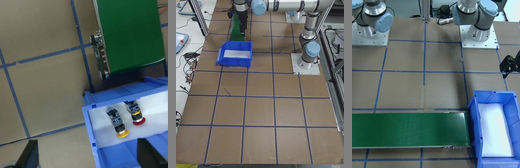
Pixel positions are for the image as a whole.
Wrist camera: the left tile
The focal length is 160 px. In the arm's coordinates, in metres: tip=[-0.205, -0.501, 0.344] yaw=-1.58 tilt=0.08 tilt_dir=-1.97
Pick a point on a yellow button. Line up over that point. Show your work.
Yellow button: at (118, 125)
Spot straight below the gripper: (70, 87)
Gap right in the image ≈ 0.132 m
Gap up in the image ≈ -0.110 m
Image right, in the arm's axes = (cos(yaw), sin(yaw)) = (cos(-1.58), sin(-1.58)) = (-0.009, -1.000)
Image up, in the arm's axes = (-sin(yaw), cos(yaw)) = (1.000, -0.009)
Move = gap right × image right + gap up × image up = 0.132 × (-0.009, -1.000) + (-0.110) × (1.000, -0.009) = (-0.111, -0.131) m
Goal = tip + move = (-0.205, -0.501) + (-0.111, -0.131) = (-0.316, -0.632) m
Distance to move = √((-0.111)² + (-0.131)²) = 0.172 m
Lined up before moving (within 0.02 m)? 0.172 ≥ 0.02, so no
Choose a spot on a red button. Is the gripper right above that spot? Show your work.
Red button: at (134, 113)
Spot straight below the gripper: (70, 87)
Gap right in the image ≈ 0.178 m
Gap up in the image ≈ -0.073 m
Image right, in the arm's axes = (cos(yaw), sin(yaw)) = (cos(-1.58), sin(-1.58)) = (-0.009, -1.000)
Image up, in the arm's axes = (-sin(yaw), cos(yaw)) = (1.000, -0.009)
Move = gap right × image right + gap up × image up = 0.178 × (-0.009, -1.000) + (-0.073) × (1.000, -0.009) = (-0.075, -0.177) m
Goal = tip + move = (-0.205, -0.501) + (-0.075, -0.177) = (-0.280, -0.678) m
Distance to move = √((-0.075)² + (-0.177)²) = 0.192 m
Lined up (within 0.02 m)? 0.192 ≥ 0.02, so no
